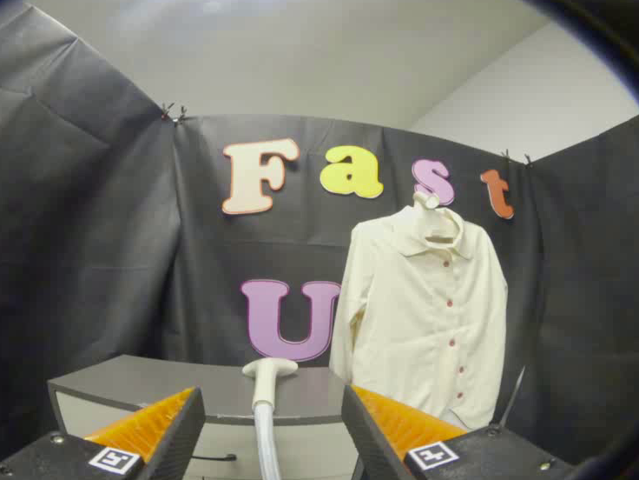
Between the cream shirt located at 425,312 and the grey cabinet located at 134,382, how far is it? No need to be exact. Spell it out.
Twenty-three inches.
Out of the point at 100,301 and the grey cabinet located at 134,382, which one is the farther away?
The point at 100,301.
Which is at less depth: the point at 238,322 or the cream shirt located at 425,312?
The cream shirt located at 425,312.
Find the distance between the point at 116,363 and the camera. No need to be exact. Spell it out.
Eighteen inches.
Need the closer of the point at 367,279 and the point at 252,157 to the camera.
The point at 367,279.
How much distance separates the camera from the point at 237,77? No need to be exact. Spell it out.
Seventy-three inches.
i need the depth for the point at 240,433
No need to be exact. Spell it out.
Eleven inches.
